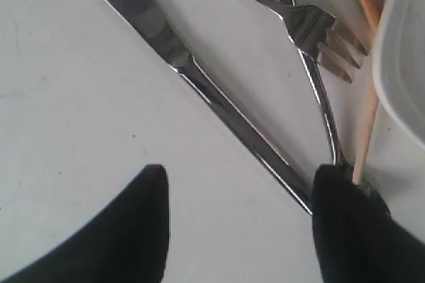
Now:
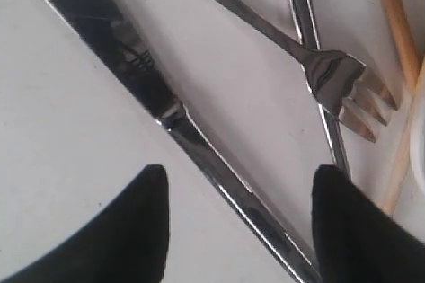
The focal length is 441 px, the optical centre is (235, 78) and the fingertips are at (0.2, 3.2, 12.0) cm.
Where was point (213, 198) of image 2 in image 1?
[221, 130]
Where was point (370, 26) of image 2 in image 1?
out of view
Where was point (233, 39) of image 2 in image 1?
[225, 1]
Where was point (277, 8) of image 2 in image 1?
out of view
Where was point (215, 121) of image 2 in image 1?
[218, 68]
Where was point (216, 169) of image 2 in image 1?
[223, 107]
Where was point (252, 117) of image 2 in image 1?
[246, 63]
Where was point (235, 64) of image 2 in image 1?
[229, 21]
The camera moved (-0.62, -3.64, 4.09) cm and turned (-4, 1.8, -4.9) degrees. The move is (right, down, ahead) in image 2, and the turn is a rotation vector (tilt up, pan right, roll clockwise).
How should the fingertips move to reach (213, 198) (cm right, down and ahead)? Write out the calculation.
In image 1: (221, 130)
Lens distortion: small
With the camera's turn undone = (221, 130) rotated by (4, -1.8, 4.9) degrees = (204, 97)
Parallax in y = 97 - 198 = -101 px
Pixels from centre = 97 - 78 = 19 px
Depth = (focal length * move down - pixels from centre * move ahead) / parallax = (441 * (-3.64) - 19 * 4.09) / (-101) = (-1605.24 - 77.71) / (-101) = -1682.95 / (-101) = 16.7 cm
Right of the camera = (x - centre x) * depth / focal length = (213 - 235) * 16.7 / 441 = -0.8 cm
Down from the camera = (y - centre y) * depth / focal length = (198 - 78) * 16.7 / 441 = 4.5 cm
Offset = (right, down, depth) - fingertips = (-0.8, 4.5, 16.7) - (0.2, 3.2, 12.0) = (-1.0, 1.3, 4.7) cm
Would the fingertips close on that exact spot? no
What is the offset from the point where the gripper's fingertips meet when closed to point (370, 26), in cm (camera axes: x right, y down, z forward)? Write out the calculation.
In image 1: out of view, so can't triangulate
Estimated depth ~ 17.7 cm
Right of the camera = (x - centre x) * depth / focal length = (370 - 235) * 17.7 / 441 = 5.4 cm
Down from the camera = (y - centre y) * depth / focal length = (26 - 78) * 17.7 / 441 = -2.1 cm
Offset = (right, down, depth) - fingertips = (5.4, -2.1, 17.7) - (0.2, 3.2, 12.0) = (5.2, -5.3, 5.7) cm
Would the fingertips close on that exact spot? no
